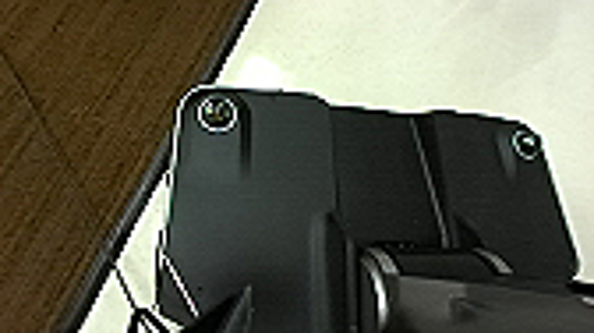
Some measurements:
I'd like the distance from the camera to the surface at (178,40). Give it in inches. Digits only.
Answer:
30
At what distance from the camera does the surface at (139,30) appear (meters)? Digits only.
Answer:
0.75
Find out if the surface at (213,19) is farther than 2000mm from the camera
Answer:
No.
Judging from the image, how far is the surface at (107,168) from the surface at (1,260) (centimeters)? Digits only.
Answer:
24
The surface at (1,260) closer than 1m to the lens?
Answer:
Yes.
